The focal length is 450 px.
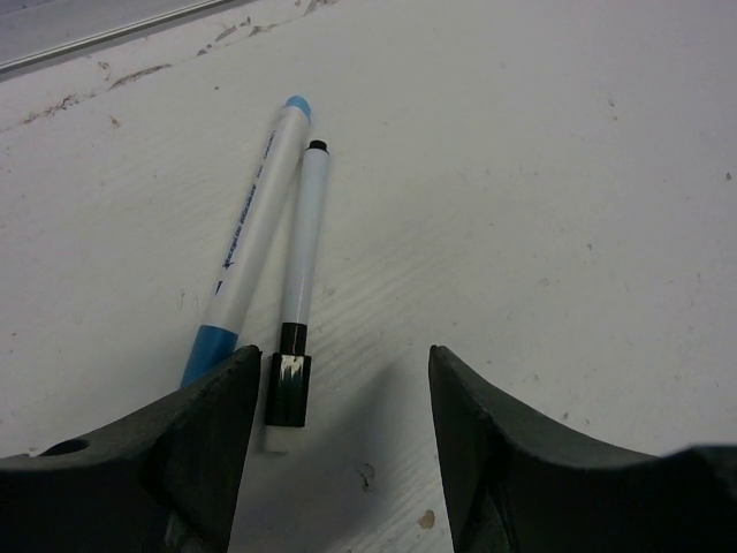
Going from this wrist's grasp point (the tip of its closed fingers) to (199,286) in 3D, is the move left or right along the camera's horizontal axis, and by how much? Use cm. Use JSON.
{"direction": "left", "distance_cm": 5.2}

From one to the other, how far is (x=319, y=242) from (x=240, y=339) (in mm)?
46

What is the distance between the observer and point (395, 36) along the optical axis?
0.202 m

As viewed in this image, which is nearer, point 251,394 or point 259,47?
point 251,394

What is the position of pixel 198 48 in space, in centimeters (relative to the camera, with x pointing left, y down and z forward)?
(6.9, -9.0, 17.3)

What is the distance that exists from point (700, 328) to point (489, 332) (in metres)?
0.117

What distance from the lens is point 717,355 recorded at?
0.215 m

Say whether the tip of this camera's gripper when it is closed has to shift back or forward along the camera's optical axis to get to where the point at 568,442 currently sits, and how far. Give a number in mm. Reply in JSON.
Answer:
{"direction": "back", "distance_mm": 71}

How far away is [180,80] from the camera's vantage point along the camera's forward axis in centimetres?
16.7

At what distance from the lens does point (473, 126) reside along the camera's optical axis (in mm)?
203

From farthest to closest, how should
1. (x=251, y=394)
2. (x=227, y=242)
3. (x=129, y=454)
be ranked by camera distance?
1. (x=227, y=242)
2. (x=251, y=394)
3. (x=129, y=454)

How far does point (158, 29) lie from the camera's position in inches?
6.68

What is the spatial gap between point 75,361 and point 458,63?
0.644 feet

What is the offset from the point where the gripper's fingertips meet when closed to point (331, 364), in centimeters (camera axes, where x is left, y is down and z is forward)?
(0.8, 0.6, 1.1)

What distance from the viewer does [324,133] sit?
18.0 cm

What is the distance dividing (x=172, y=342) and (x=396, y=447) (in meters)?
0.085

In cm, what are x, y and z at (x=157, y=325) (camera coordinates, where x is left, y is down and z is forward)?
(7.1, 1.5, 14.6)

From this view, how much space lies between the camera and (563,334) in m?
0.191

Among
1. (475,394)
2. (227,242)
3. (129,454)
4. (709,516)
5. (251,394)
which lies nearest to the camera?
(709,516)

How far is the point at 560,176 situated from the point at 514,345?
0.086 meters

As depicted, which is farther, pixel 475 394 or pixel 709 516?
pixel 475 394

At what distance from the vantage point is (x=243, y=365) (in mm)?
129

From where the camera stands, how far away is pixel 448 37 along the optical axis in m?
0.211

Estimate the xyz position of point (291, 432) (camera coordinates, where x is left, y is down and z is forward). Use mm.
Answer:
(28, 51, 150)

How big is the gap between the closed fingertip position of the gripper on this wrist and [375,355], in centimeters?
1.9

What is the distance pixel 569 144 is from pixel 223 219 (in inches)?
6.53

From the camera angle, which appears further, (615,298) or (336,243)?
(615,298)
